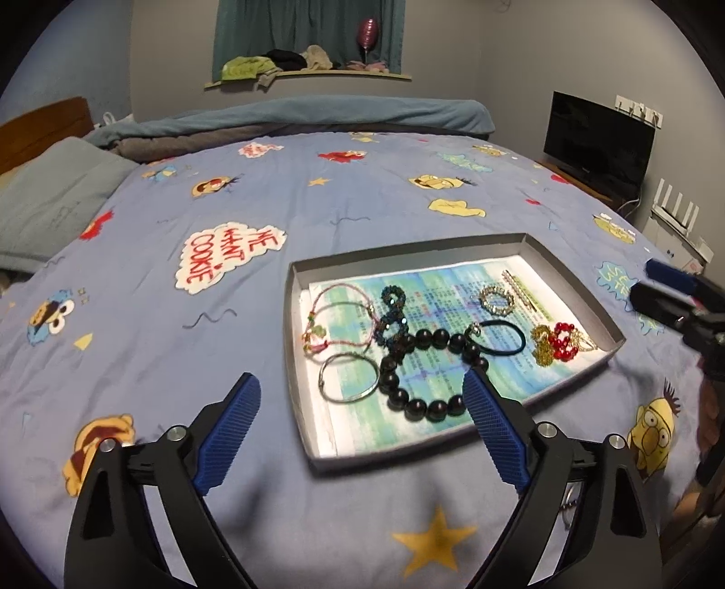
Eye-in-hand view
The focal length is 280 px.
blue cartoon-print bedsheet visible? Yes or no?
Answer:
Yes.
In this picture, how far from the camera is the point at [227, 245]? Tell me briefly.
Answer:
Along the camera's viewing axis, the point at [227, 245] is 340 millimetres out.
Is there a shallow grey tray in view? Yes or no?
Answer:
Yes.
